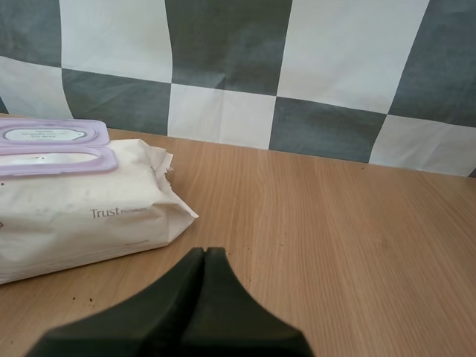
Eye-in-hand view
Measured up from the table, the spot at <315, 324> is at 0 centimeters.
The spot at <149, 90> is 6 centimeters above the table.
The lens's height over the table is 21 centimeters.
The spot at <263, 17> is 17 centimeters above the table.
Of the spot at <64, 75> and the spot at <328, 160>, the spot at <64, 75> is higher.
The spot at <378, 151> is 2 centimeters above the table.
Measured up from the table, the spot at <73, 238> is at 4 centimeters.
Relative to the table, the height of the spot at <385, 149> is 3 centimeters.
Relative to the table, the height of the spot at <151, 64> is 10 centimeters.
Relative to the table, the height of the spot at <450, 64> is 15 centimeters.
